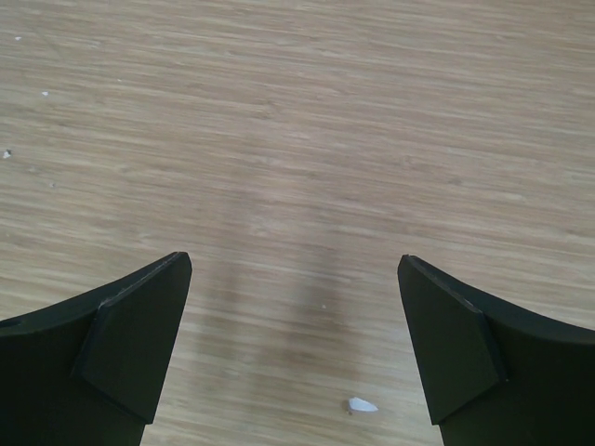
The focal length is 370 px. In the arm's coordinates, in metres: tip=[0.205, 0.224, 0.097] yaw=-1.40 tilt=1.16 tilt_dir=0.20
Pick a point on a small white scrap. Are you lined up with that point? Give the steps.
Small white scrap: pixel (358, 404)
Spot straight below the gripper: (303, 289)
Error right in the image ≈ 0.033 m
Error up in the image ≈ -0.068 m
Image right, in the arm's axes = (cos(yaw), sin(yaw)) = (cos(-1.40), sin(-1.40)) = (0.170, -0.985)
Image up, in the arm's axes = (-sin(yaw), cos(yaw)) = (0.985, 0.170)
Move = error right × image right + error up × image up = 0.033 × (0.170, -0.985) + (-0.068) × (0.985, 0.170) = (-0.061, -0.044) m
Goal = tip + move = (0.205, 0.224) + (-0.061, -0.044) = (0.144, 0.180) m
Length of the move = √((-0.061)² + (-0.044)²) = 0.075 m
Lined up (within 0.02 m)? 0.075 ≥ 0.02, so no
